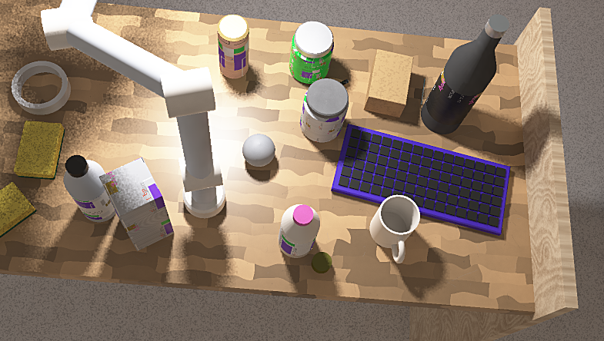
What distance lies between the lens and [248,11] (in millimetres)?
2347

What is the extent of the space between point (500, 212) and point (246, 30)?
535 mm

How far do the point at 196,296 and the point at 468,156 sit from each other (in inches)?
41.64

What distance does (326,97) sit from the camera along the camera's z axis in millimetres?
1108

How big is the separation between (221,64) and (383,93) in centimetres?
29.2

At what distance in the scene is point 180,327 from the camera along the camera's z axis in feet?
6.33

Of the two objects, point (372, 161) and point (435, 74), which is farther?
point (435, 74)

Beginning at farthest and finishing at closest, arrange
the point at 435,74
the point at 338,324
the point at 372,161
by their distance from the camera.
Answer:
the point at 338,324 → the point at 435,74 → the point at 372,161

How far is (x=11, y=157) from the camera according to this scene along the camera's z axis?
113.8 centimetres

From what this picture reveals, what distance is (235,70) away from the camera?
1.20 metres

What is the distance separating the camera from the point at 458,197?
45.85 inches

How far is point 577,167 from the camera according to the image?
223.1 cm

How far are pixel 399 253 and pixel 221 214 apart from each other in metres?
0.30

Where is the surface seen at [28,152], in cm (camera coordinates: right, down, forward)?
(-45.6, -3.0, 111.5)

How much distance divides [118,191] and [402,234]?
0.44 meters

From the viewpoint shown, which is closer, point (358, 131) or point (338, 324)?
point (358, 131)

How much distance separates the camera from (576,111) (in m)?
2.31

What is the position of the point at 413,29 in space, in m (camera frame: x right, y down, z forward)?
(0.396, -0.502, 2.377)

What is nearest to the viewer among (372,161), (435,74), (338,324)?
(372,161)

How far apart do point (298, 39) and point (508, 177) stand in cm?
44.3

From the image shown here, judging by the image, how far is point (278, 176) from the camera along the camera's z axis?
1166 mm

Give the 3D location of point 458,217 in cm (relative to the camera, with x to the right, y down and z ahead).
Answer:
(27.0, 8.1, 115.1)
